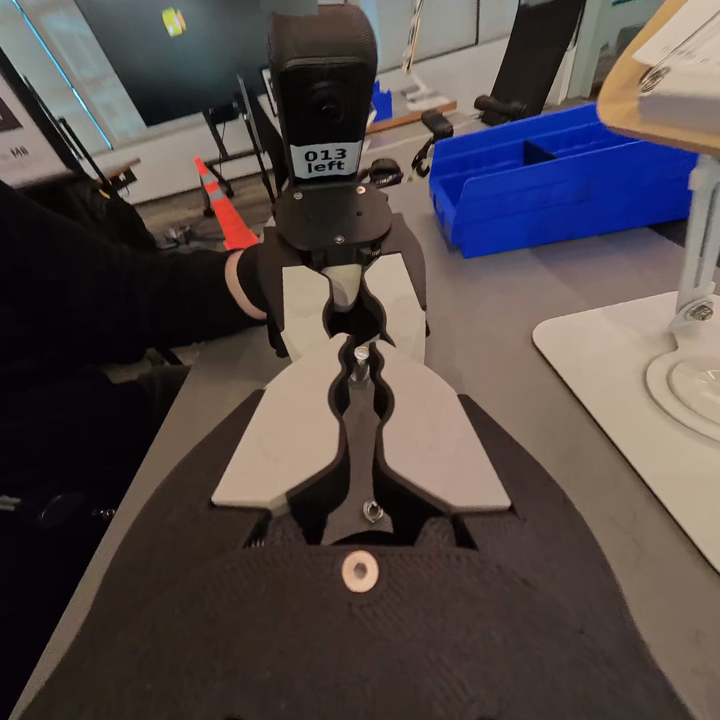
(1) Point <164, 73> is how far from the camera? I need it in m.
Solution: 2.921m
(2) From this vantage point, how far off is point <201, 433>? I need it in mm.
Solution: 289mm
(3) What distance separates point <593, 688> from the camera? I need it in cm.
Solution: 3.9cm
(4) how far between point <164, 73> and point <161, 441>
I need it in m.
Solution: 4.232m
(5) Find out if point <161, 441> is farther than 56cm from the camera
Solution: no
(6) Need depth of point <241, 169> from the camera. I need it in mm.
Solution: 4562mm
